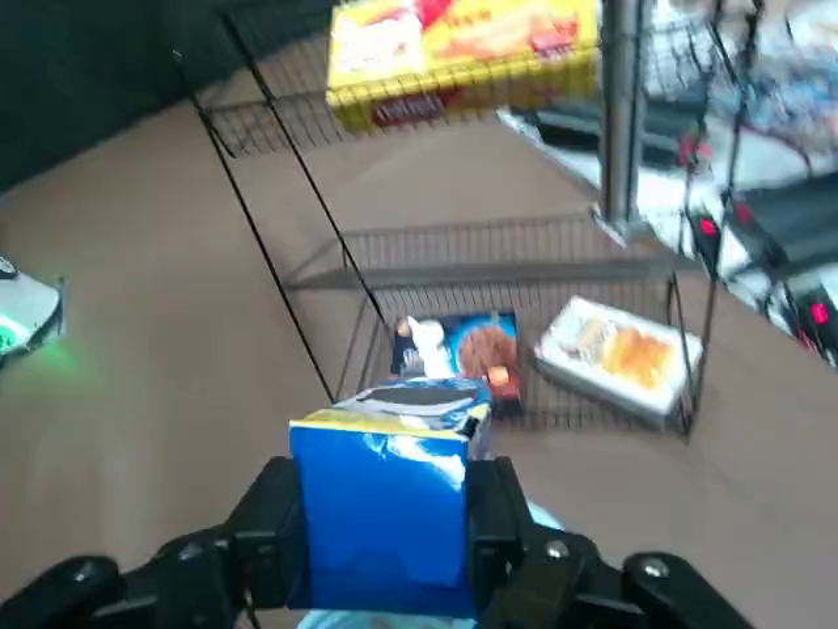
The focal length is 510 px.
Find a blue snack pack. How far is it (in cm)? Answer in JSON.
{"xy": [380, 457], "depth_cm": 12.3}
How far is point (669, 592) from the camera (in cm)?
8.7
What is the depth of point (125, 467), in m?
0.716
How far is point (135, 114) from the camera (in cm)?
142.7
